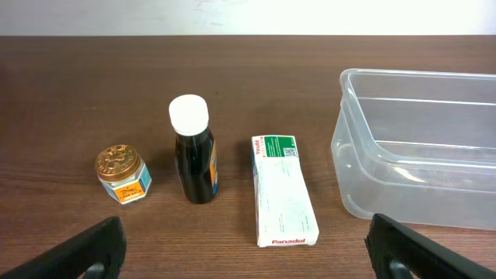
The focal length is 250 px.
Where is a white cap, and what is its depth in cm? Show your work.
Pixel: (188, 111)
Endpoints: (170, 117), (208, 112)
Apparent size = sqrt((208 - 170)**2 + (117 - 112)**2) = 38 px
Actual size ~ 2.9 cm
Depth = focal length * actual size / apparent size = 250 * 2.9 / 38 = 19.1 cm
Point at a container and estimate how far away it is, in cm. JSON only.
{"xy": [414, 143], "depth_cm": 32.6}
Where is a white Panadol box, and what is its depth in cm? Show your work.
Pixel: (287, 222)
Endpoints: (255, 192), (306, 188)
Apparent size = sqrt((306 - 255)**2 + (192 - 188)**2) = 51 px
Actual size ~ 4.9 cm
Depth = focal length * actual size / apparent size = 250 * 4.9 / 51 = 24.0 cm
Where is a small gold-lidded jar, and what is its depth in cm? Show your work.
Pixel: (121, 169)
Endpoints: (110, 147), (136, 199)
Apparent size = sqrt((136 - 110)**2 + (199 - 147)**2) = 58 px
Actual size ~ 5.8 cm
Depth = focal length * actual size / apparent size = 250 * 5.8 / 58 = 25.0 cm
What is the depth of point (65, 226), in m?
0.24
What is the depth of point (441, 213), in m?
0.23
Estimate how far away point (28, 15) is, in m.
0.54
